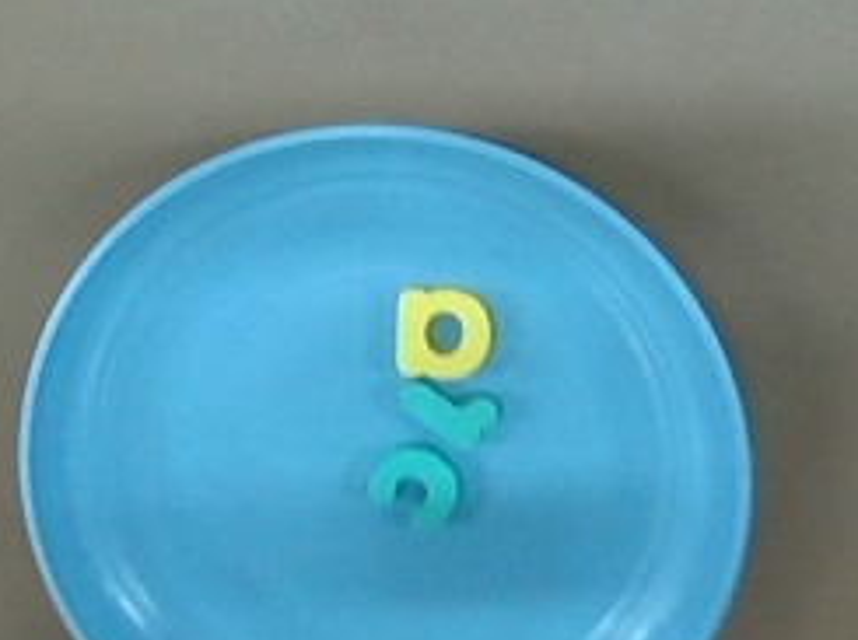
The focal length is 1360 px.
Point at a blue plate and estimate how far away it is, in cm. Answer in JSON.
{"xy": [239, 473], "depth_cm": 38.6}
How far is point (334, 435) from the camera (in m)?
0.38
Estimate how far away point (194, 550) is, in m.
0.39
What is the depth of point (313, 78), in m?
0.35
